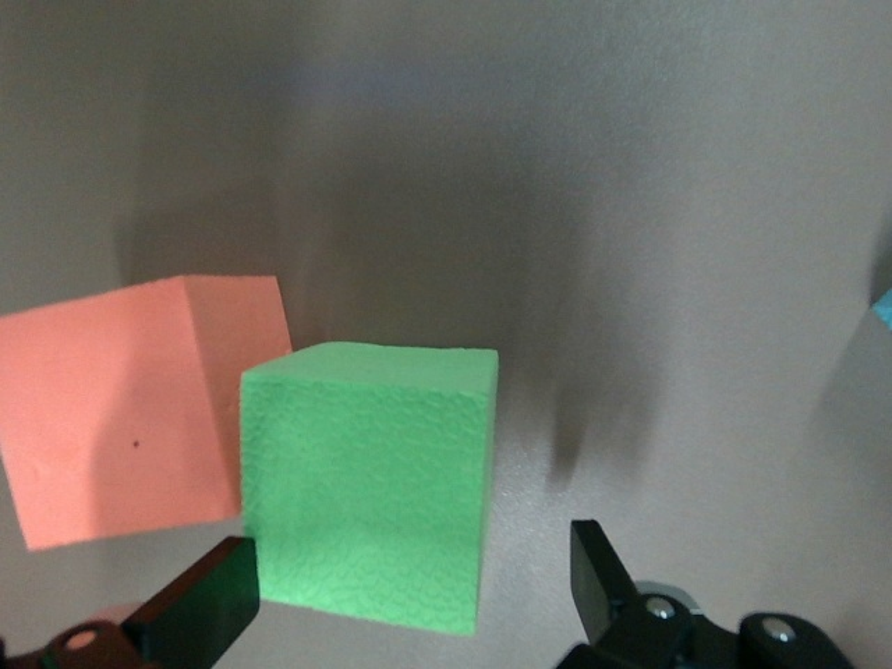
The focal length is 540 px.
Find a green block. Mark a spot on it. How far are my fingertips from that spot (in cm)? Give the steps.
Where the fingertips would meet: pixel (413, 533), depth: about 16.4 cm
Green block: pixel (367, 439), depth: about 12.5 cm
Ahead = object depth - fingertip depth = 12.5 - 16.4 = -3.9 cm
Right of the fingertips: about -0.8 cm
Down from the fingertips: about -3.6 cm
Distance = sqrt(ahead^2 + right^2 + down^2) = sqrt((-3.9)^2 + (-0.8)^2 + (-3.6)^2) = 5.4 cm
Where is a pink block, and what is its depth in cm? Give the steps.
Location: (119, 382)
Opposite edges: (127, 288), (166, 528)
Size in the image = sqrt((166 - 127)^2 + (528 - 288)^2) = 243 px
Real size: about 6.0 cm
Distance = focal length * real size / size in the image = 540 * 6.0 / 243 = 13.3 cm
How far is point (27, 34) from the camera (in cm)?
18.7
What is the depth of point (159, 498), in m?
0.132
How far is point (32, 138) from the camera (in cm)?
18.9
